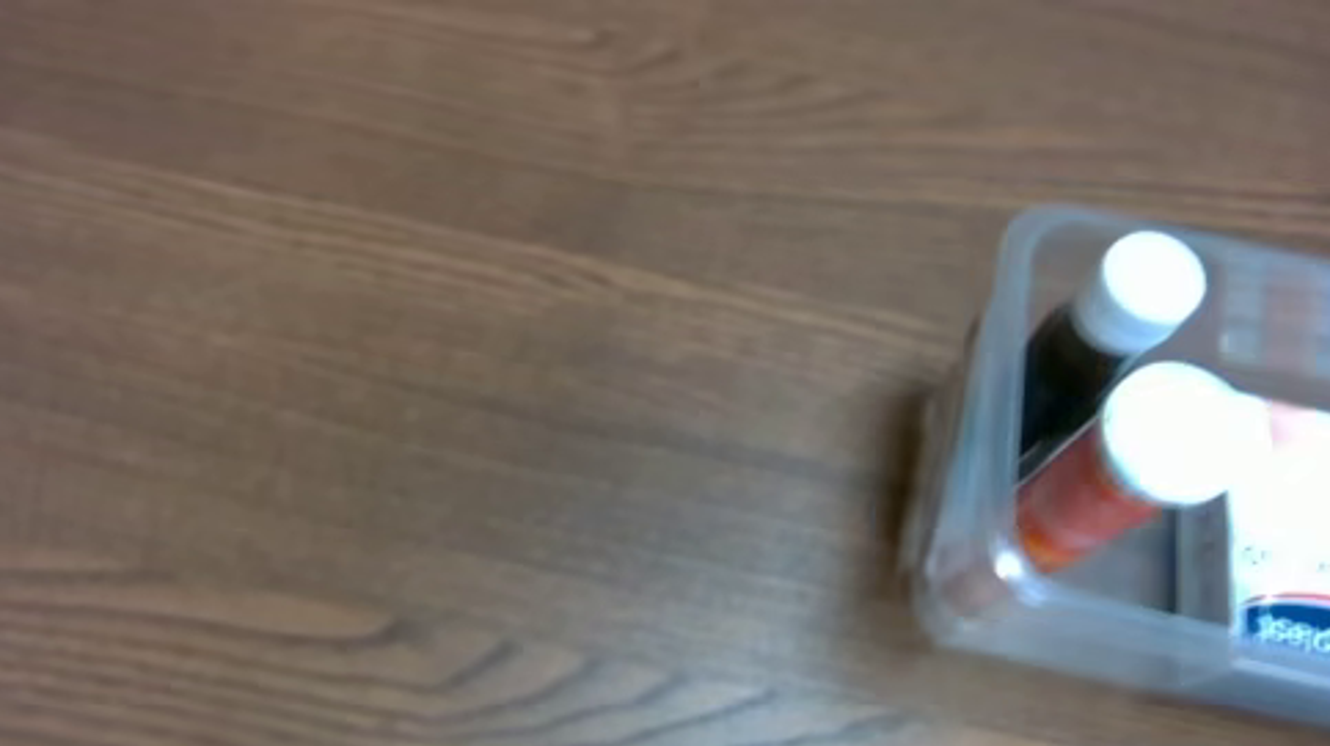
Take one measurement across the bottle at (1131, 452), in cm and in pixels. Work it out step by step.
Physical span ≈ 2.9 cm
Endpoints: (1107, 399), (1159, 511)
Apparent span = sqrt((1159 - 1107)^2 + (511 - 399)^2) = 123 px
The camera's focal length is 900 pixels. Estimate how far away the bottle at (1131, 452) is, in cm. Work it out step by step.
Depth = focal length * physical span / apparent span = 900 * 2.9 / 123 = 21.2 cm
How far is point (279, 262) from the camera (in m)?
0.352
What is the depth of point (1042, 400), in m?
0.294
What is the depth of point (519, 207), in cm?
37.3
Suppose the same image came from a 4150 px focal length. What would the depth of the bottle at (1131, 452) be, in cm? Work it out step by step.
Depth = focal length * physical span / apparent span = 4150 * 2.9 / 123 = 97.8 cm
